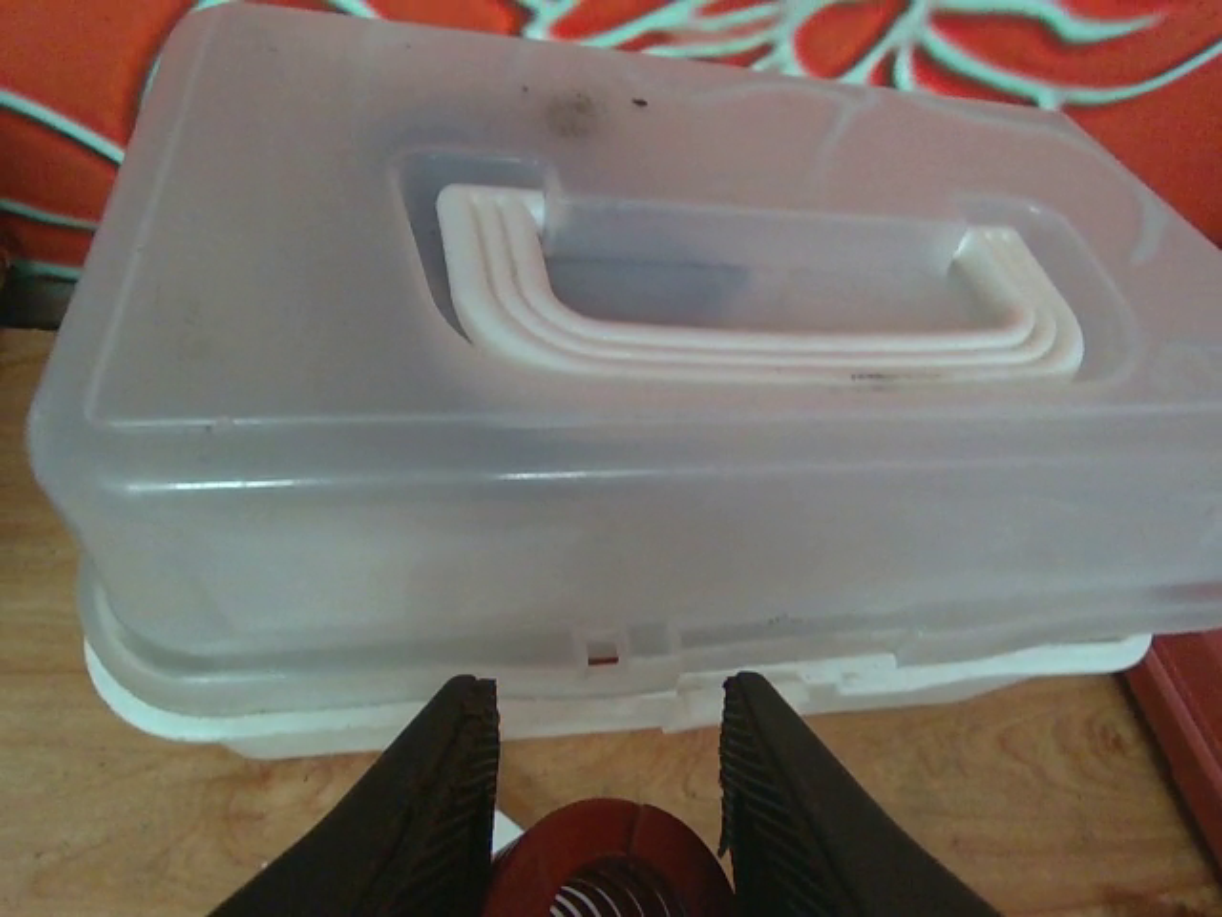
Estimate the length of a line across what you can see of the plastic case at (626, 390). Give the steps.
Real span ≈ 15.8 cm
Endpoints: (626, 56), (626, 726)
Apparent span = 726 - 56 = 670 px
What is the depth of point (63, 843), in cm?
18.0
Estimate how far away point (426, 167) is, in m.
0.141
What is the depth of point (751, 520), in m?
0.127
